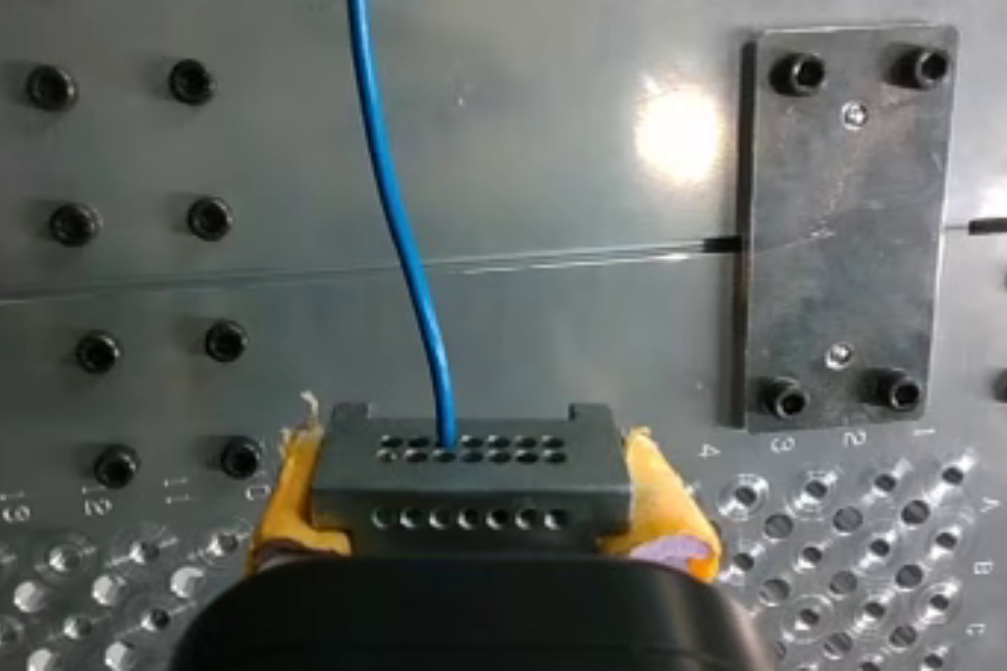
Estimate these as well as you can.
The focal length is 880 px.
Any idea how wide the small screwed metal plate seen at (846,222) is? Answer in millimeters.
52 mm
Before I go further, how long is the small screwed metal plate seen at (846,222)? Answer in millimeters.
100 mm
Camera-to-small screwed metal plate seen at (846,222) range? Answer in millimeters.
220 mm
